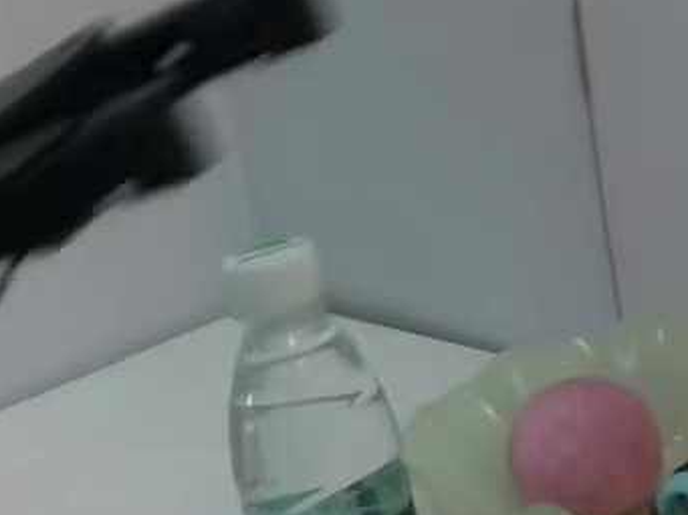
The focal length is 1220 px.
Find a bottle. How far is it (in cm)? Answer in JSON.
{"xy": [319, 471], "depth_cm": 40.6}
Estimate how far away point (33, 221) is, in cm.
35.9
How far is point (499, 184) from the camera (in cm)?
70.2
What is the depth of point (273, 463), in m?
0.409
